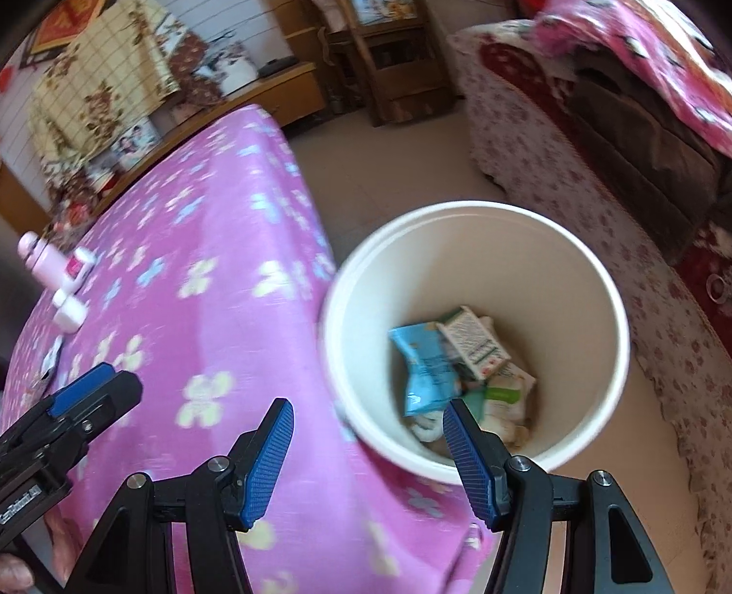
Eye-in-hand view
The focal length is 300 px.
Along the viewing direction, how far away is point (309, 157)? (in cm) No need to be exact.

Measured from the camera, point (309, 157) is 124 cm away.

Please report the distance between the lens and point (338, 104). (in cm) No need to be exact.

The distance between the lens and point (338, 104) is 144 cm.

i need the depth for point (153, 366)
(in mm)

The z-distance from the camera to point (153, 366) is 174 mm.

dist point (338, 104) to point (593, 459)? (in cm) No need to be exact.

The distance from point (338, 104) to point (593, 459) is 184 cm.

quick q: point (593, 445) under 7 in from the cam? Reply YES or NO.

NO.

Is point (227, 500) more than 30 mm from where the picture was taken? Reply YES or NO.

YES.

